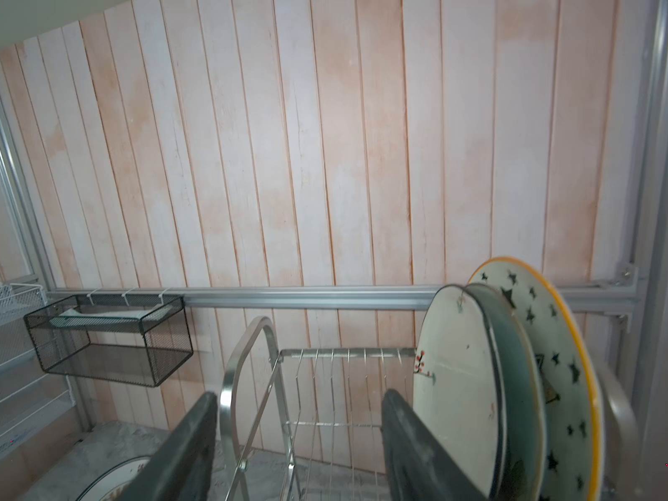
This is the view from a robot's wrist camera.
Q: Distance of the yellow-rimmed star plate at (559, 347) relative to the dark-rimmed plate at (519, 373)? Round it. Don't use digits.
A: four centimetres
Q: For this image, determine the depth of the dark-rimmed plate at (519, 373). Round it. Don't use digits.
A: twenty-one centimetres
Q: So how far away from us is the yellow-rimmed star plate at (559, 347) in this picture? Round it. Don't use digits.
A: twenty-two centimetres
Q: Depth reading at the spot at pixel (129, 229)? Round it. Don't use digits.
A: sixty centimetres
Q: distance camera the spot at pixel (175, 167)
Round it. Don't use digits.
A: fifty-five centimetres
Q: Say the depth of the spot at pixel (26, 282). Round it. Don't use digits.
A: sixty centimetres
